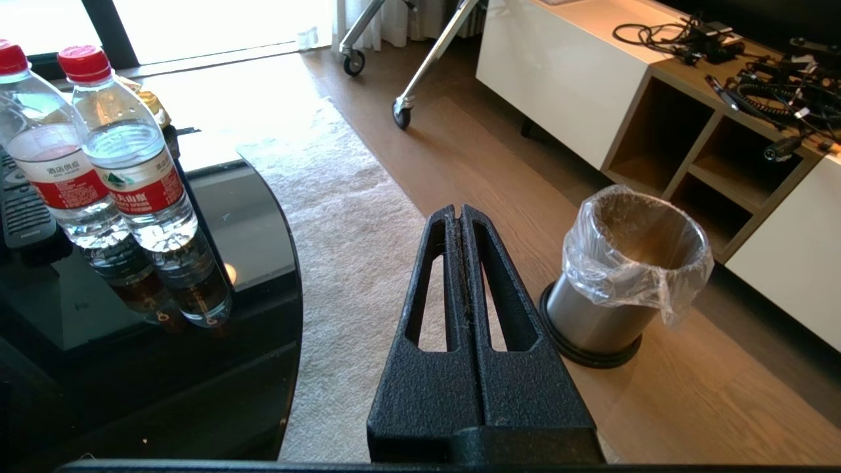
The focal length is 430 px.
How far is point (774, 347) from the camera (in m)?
0.961
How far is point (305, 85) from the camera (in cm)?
163.0
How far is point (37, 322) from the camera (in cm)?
40.9
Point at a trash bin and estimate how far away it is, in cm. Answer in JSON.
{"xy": [652, 276], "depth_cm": 67.2}
